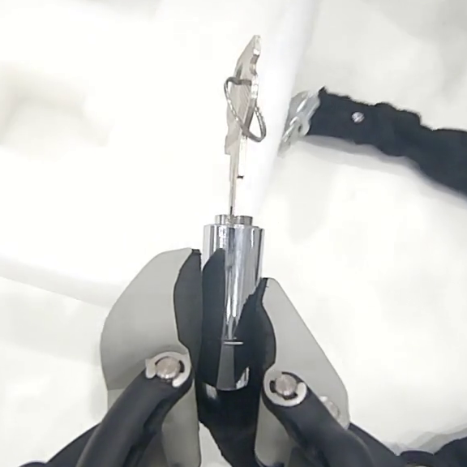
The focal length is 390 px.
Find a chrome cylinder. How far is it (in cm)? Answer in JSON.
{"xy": [231, 234], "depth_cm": 11.3}
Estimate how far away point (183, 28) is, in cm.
18.6
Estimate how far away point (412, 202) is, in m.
0.219
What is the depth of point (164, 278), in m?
0.107
